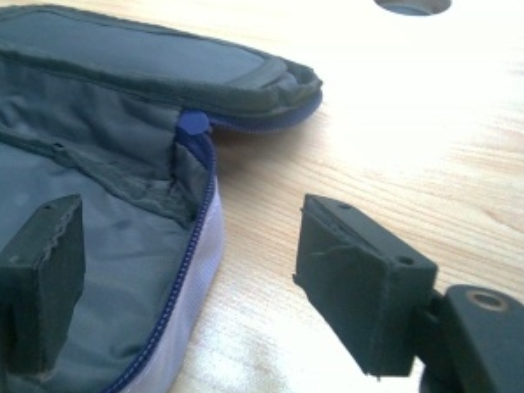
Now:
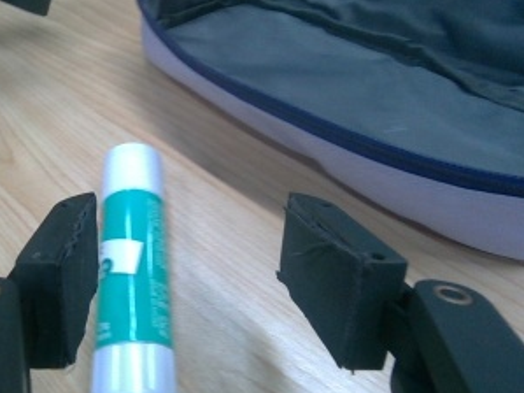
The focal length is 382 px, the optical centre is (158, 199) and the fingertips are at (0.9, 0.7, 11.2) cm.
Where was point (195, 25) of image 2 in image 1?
out of view
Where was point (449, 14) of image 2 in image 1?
[85, 111]
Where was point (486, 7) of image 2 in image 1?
[105, 105]
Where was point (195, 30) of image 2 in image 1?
out of view
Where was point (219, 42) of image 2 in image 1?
out of view
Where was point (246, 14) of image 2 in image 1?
out of view
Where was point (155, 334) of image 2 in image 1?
out of view
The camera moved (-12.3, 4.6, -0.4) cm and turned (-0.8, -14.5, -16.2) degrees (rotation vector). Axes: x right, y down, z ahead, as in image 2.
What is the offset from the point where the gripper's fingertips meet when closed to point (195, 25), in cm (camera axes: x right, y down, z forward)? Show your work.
Match in image 1: out of view, so can't triangulate
Depth by eye ~ 24.0 cm
Right of the camera = (x - centre x) * depth / focal length = (195 - 158) * 24.0 / 382 = 2.3 cm
Down from the camera = (y - centre y) * depth / focal length = (25 - 199) * 24.0 / 382 = -10.9 cm
Offset = (right, down, depth) - fingertips = (2.3, -10.9, 24.0) - (0.9, 0.7, 11.2) = (1.4, -11.6, 12.8) cm
Is that point where the fingertips would close? no
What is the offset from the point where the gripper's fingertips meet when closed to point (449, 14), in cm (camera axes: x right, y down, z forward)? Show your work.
Match in image 1: (85, 111)
Lens distortion: small
Without the rotation = (85, 111) rotated by (0.8, 14.5, 16.2) degrees = (209, 103)
Disparity in x = 209 - 449 = -240 px
Pixels from centre = 209 - 158 = 51 px
Depth = (focal length * move right - pixels from centre * move ahead) / disparity = (382 * (-12.3) - 51 * (-0.4)) / (-240) = (-4698.6 - (-20.4)) / (-240) = -4678.2 / (-240) = 19.5 cm
Right of the camera ~ 15.0 cm
Down from the camera ~ -9.5 cm
Offset = (right, down, depth) - fingertips = (15.0, -9.5, 19.5) - (0.9, 0.7, 11.2) = (14.1, -10.2, 8.3) cm
Is that point where the fingertips would close? no
